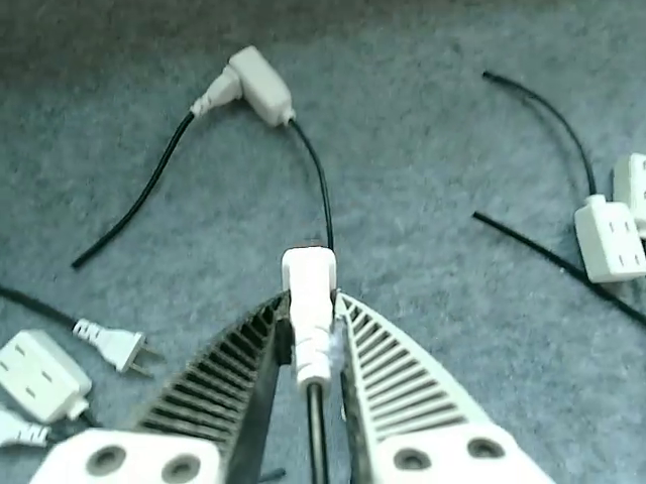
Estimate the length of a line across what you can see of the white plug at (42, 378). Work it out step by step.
Real span: about 5.7 cm
Edge pixels: (7, 343), (79, 415)
Apparent span = sqrt((79 - 7)^2 + (415 - 343)^2) = 102 px
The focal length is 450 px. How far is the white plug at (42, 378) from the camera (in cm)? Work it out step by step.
Distance from the camera = focal length * real span / apparent span = 450 * 5.7 / 102 = 25.1 cm
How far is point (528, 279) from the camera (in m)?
0.294
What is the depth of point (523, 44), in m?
0.352
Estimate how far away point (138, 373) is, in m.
0.267
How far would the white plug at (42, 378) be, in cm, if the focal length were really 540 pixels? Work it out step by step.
Distance from the camera = focal length * real span / apparent span = 540 * 5.7 / 102 = 30.2 cm
